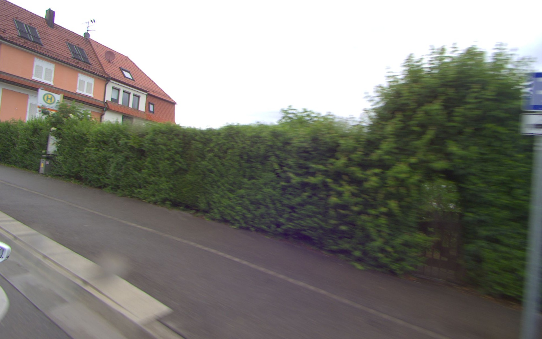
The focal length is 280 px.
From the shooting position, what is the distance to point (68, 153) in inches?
415

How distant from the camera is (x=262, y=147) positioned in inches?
252

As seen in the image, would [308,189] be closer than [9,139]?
Yes

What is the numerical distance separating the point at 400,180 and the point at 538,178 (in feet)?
6.23

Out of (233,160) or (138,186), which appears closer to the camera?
(233,160)

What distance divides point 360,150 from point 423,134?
1070 mm

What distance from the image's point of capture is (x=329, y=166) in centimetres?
549

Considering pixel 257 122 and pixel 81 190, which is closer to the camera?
pixel 257 122

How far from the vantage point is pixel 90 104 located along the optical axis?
87.4 feet

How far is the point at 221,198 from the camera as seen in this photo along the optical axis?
691cm

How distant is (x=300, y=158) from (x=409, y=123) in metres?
2.15

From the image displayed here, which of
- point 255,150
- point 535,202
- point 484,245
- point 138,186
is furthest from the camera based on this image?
point 138,186

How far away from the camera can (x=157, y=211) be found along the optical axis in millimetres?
7308

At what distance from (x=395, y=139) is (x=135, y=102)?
33155 millimetres

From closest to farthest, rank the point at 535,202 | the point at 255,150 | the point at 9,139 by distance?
the point at 535,202 → the point at 255,150 → the point at 9,139

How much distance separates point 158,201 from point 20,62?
24.0m

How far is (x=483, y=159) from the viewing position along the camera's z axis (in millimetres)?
4586

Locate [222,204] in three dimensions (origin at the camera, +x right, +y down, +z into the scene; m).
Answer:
(-1.22, 0.65, 6.86)

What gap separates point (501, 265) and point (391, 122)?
110 inches

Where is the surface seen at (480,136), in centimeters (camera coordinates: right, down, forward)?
(341, -64, 455)

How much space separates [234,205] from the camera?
22.0ft

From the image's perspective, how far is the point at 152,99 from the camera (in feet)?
110

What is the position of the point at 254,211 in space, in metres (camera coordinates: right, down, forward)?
(-0.41, 0.76, 6.49)
